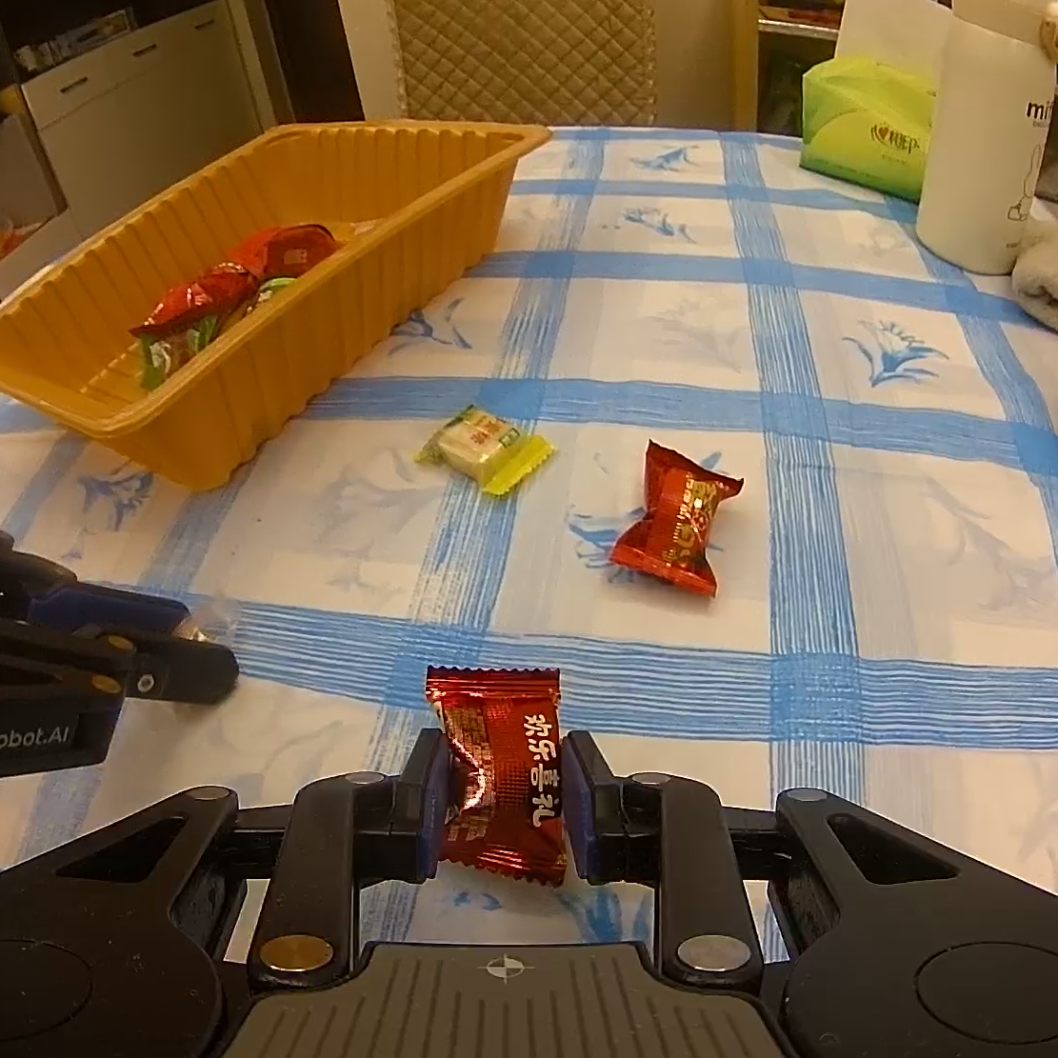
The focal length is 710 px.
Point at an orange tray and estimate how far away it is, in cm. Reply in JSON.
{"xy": [58, 349], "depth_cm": 32.2}
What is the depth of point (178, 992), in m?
0.048
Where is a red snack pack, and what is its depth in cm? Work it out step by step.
Location: (497, 715)
Edge pixels: (491, 671), (499, 872)
Span in pixels = √((499 - 491)² + (872 - 671)²) = 201 px
Real span ≈ 4.2 cm
Distance from the camera = focal length × real span / span in pixels = 710 × 4.2 / 201 = 14.8 cm
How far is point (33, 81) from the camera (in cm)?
143.9
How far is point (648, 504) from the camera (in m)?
0.225
